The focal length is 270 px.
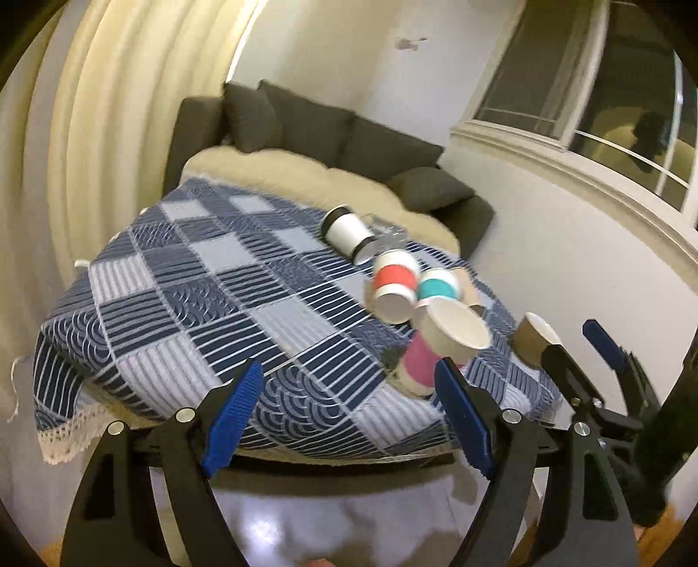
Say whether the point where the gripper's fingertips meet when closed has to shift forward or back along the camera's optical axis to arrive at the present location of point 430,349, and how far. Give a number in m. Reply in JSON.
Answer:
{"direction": "forward", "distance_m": 0.105}

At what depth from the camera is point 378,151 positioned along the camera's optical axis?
125.2 centimetres

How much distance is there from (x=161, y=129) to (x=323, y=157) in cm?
80.2

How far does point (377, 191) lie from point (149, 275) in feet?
3.348

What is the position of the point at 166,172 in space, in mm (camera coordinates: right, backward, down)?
(-650, -720, -424)

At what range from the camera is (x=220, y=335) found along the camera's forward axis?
0.748ft

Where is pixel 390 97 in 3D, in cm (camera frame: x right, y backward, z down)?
(22.9, -121.9, -109.5)

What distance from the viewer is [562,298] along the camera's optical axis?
26.32 inches

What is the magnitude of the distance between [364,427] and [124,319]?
0.811 ft

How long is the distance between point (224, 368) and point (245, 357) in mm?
23

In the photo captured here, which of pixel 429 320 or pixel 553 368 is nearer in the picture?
pixel 553 368

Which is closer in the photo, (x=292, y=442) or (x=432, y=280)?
(x=292, y=442)

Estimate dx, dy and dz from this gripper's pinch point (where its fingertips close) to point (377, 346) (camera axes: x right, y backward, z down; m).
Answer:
(0.032, -0.174, 0.029)

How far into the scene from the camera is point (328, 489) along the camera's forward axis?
47.0 cm

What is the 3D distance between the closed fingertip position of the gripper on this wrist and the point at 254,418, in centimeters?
12.0

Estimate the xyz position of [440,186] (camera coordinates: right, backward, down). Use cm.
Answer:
(39.3, -105.8, -45.6)

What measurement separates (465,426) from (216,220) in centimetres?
43.8

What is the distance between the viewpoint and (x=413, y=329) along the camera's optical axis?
0.364 metres

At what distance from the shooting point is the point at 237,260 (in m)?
0.329

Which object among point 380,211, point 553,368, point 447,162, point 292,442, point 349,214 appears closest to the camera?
point 553,368

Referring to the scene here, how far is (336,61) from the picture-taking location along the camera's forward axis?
1.067 metres

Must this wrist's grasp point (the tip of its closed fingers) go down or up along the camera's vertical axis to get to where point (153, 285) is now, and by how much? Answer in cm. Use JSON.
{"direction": "up", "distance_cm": 4.1}

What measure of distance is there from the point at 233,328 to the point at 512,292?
965 mm

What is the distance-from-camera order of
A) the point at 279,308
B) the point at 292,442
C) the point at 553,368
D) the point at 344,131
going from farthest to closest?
the point at 344,131
the point at 279,308
the point at 292,442
the point at 553,368

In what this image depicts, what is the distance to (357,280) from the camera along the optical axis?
1.351 feet

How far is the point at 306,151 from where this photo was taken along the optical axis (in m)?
1.185
